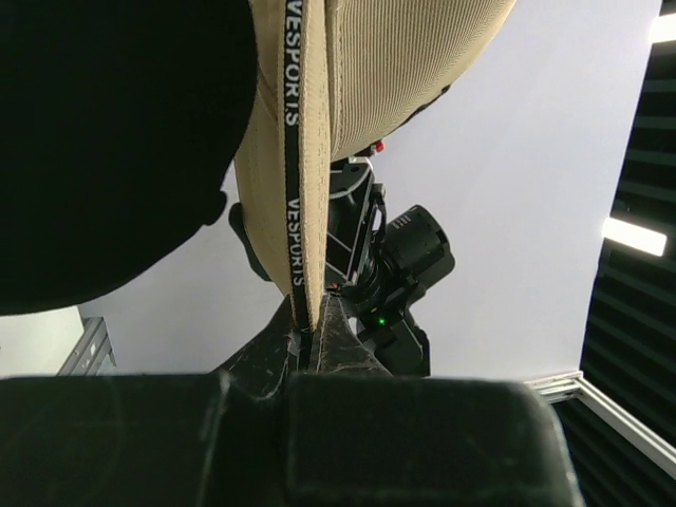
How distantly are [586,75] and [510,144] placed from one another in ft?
0.538

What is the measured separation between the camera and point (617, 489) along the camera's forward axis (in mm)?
2295

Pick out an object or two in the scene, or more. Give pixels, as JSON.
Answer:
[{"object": "edge band", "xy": [299, 211]}]

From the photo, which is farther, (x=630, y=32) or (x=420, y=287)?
(x=630, y=32)

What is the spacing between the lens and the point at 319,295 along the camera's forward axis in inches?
4.77

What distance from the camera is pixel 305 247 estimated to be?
9.5cm

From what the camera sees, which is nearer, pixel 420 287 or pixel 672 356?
pixel 420 287

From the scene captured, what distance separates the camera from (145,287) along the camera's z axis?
2.123ft

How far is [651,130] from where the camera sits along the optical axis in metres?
1.930

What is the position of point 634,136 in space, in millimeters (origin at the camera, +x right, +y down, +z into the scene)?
(1495, -594, 2015)

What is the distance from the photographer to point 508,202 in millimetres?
734

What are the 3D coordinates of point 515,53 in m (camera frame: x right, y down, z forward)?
(0.291, -0.320, 0.642)

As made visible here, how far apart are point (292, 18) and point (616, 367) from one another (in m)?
2.753

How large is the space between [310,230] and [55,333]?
52.9 centimetres

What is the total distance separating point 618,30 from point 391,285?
62.0cm

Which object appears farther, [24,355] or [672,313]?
[672,313]

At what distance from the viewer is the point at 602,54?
671 mm

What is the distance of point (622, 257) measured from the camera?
216.6 centimetres
